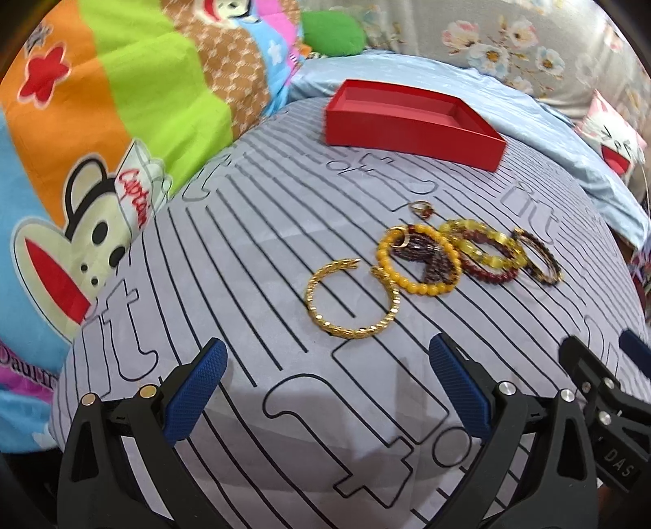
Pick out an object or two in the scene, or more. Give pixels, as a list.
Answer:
- yellow bracelet [419,287]
- gold bangle [352,299]

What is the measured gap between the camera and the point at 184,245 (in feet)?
0.636

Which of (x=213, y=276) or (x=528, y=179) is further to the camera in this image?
(x=528, y=179)

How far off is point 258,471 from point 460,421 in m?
0.115

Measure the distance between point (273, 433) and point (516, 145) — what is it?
0.584 metres

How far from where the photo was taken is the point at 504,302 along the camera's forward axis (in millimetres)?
156

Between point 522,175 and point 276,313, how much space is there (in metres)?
0.394

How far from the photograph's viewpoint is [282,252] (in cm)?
18.9

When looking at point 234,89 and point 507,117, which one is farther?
point 507,117

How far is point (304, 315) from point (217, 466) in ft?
0.362

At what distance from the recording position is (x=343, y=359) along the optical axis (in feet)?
0.455

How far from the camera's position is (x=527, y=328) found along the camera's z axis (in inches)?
5.54

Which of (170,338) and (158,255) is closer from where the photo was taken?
(170,338)

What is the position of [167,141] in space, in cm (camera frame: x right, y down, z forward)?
(-19.7, -15.4, 23.8)

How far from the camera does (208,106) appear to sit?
0.897 feet

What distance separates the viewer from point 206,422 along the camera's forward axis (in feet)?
0.361

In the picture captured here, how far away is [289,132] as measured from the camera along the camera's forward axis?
0.326m

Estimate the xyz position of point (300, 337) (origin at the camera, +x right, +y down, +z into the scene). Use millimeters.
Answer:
(-15, 45, 148)
